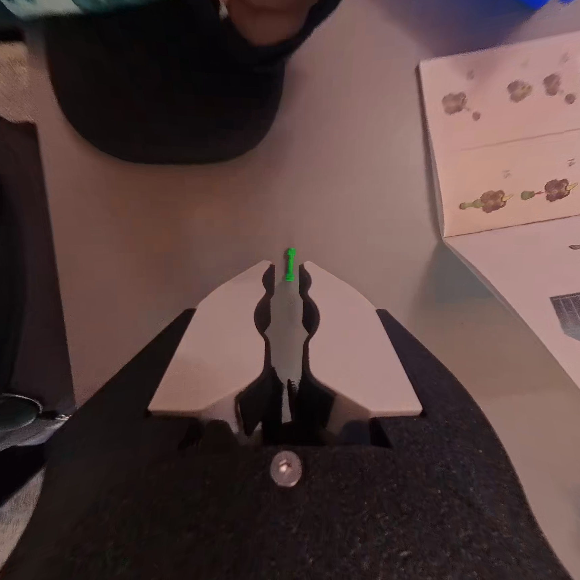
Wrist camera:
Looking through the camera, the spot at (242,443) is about seventeen centimetres away.
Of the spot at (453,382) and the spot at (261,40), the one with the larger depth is the spot at (261,40).
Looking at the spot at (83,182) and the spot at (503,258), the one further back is the spot at (83,182).
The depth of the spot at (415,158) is sixteen centimetres.
